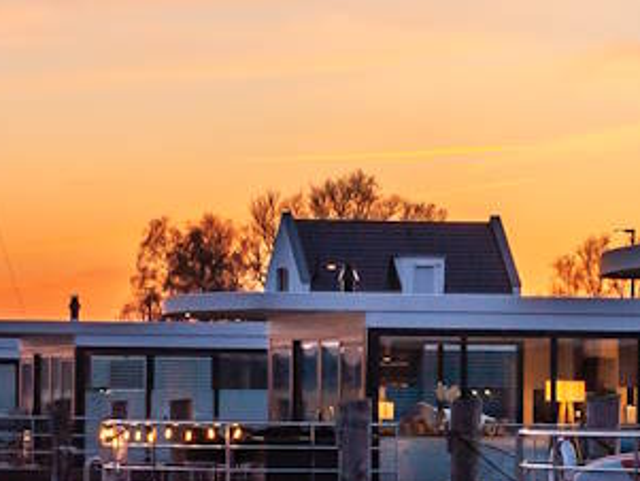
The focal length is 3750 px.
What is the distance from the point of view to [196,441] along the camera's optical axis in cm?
4044

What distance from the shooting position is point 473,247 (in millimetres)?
80434

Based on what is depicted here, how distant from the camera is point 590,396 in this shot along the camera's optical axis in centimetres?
4320

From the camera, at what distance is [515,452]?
3612 cm

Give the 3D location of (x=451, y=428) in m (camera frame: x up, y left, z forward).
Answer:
(-1.58, -1.09, 31.99)

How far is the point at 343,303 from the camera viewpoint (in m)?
42.4

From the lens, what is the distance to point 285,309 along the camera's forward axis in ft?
141

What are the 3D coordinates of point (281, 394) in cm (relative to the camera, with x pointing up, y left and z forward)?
(-182, 46, 4463)

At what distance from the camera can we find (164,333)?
2083 inches

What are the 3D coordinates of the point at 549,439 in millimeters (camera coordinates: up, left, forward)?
(-1593, -1823, 30595)

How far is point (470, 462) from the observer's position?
105 feet

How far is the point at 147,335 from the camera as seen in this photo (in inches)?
2099

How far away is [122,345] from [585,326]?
11692 millimetres
